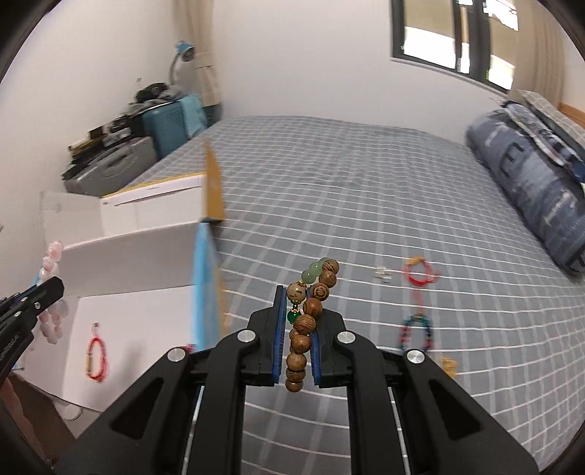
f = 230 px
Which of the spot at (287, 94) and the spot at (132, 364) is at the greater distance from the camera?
the spot at (287, 94)
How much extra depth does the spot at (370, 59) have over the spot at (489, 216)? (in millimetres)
290 mm
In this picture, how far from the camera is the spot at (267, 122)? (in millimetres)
1052 mm
